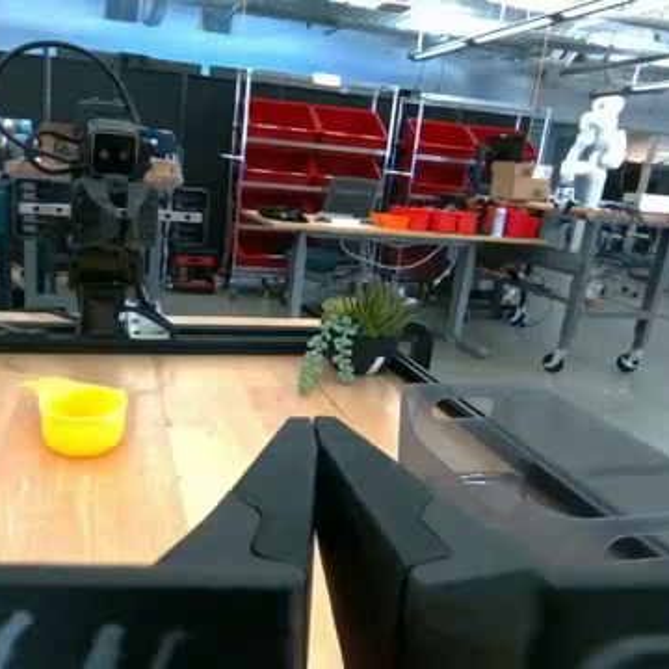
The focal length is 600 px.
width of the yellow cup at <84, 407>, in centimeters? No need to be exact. About 7 centimeters.
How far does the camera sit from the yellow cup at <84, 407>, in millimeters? The yellow cup at <84, 407> sits about 508 millimeters away.
